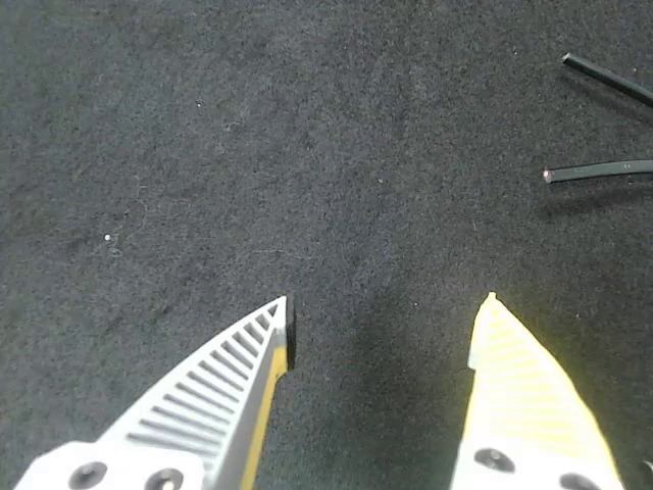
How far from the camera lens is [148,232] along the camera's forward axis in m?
0.174

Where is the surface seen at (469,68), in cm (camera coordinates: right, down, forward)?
(6.3, -6.9, 19.0)

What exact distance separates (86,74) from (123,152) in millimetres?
40

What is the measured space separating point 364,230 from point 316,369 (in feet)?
0.174

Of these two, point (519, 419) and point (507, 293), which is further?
point (507, 293)

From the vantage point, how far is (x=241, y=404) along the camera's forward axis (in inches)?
3.50

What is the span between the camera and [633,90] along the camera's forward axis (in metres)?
0.187

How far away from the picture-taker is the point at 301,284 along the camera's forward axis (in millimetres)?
168

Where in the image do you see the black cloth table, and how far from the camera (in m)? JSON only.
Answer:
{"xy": [307, 154], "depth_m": 0.181}

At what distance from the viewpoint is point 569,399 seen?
0.090m

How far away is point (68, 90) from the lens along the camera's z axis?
0.189 metres

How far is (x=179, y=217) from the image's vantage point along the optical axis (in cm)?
17.5

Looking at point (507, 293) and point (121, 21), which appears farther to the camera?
point (121, 21)

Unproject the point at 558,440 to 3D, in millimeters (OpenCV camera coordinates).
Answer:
(42, 35, 81)

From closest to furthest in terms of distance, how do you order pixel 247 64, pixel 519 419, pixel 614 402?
pixel 519 419, pixel 614 402, pixel 247 64

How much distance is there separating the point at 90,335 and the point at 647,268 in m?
0.202

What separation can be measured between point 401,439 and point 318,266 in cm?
6.4

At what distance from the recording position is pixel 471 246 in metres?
0.171
